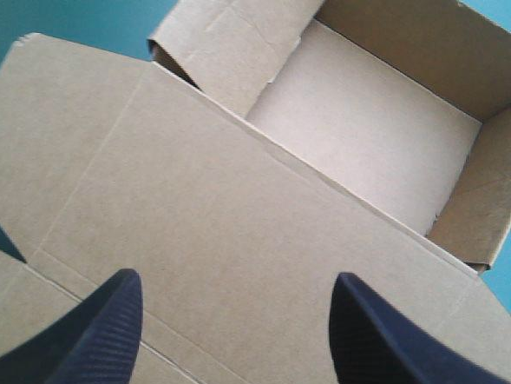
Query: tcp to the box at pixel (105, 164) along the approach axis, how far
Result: 0.208 m
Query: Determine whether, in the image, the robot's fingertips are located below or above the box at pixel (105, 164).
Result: below
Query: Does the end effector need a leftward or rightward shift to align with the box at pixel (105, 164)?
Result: left
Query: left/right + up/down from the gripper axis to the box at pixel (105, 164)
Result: left: 0.098 m / down: 0.025 m
